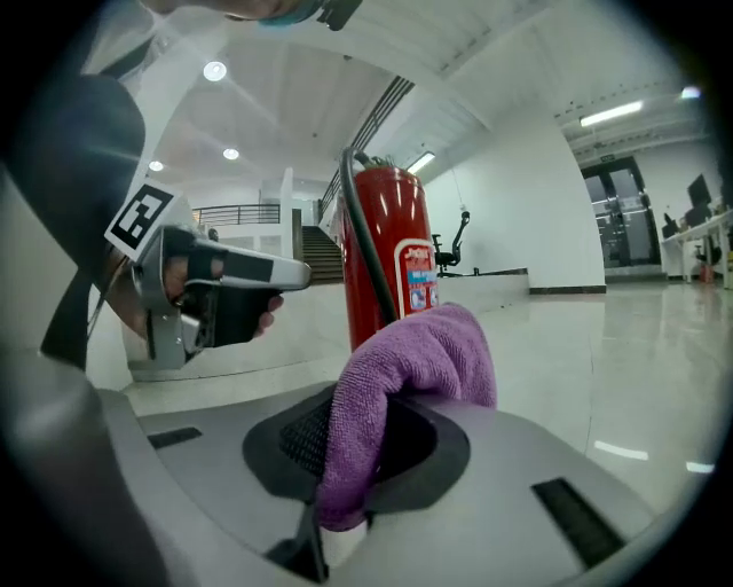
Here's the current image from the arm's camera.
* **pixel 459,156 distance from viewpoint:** 7.7 ft
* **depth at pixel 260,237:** 17.9 ft
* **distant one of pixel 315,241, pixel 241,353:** Pixel 315,241
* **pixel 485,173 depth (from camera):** 6.8 ft
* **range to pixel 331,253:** 12.7 ft
